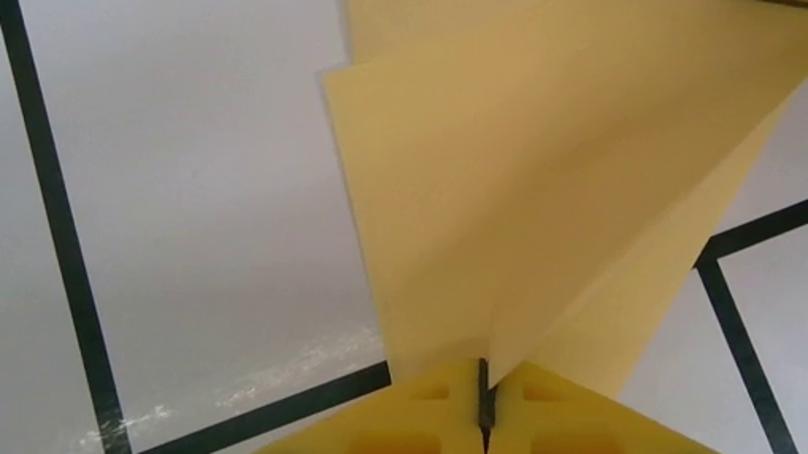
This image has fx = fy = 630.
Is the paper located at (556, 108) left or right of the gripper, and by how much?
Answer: 0.012 meters right.
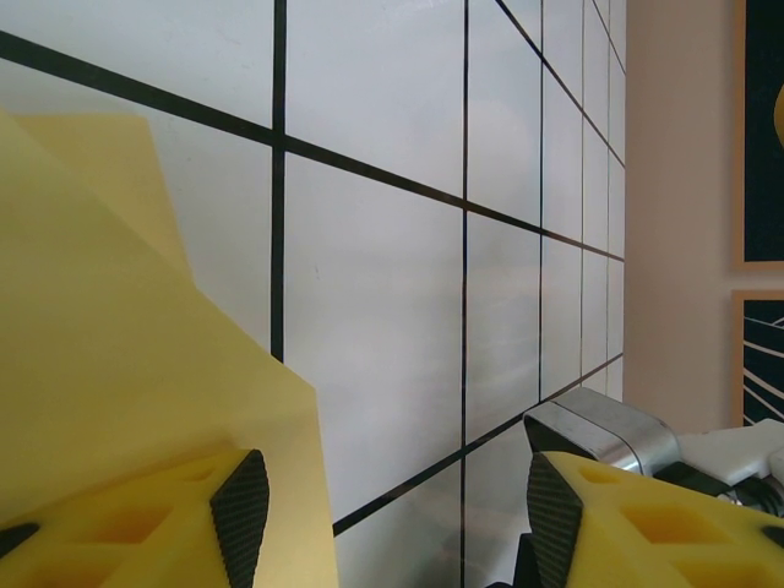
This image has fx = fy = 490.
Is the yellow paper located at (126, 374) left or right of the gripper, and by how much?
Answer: 0.046 meters left.
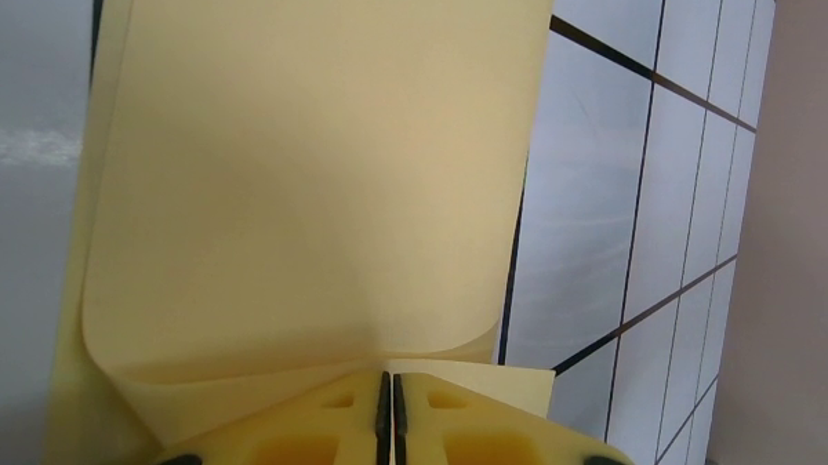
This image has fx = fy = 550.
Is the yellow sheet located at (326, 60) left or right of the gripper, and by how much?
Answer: 0.010 meters left.
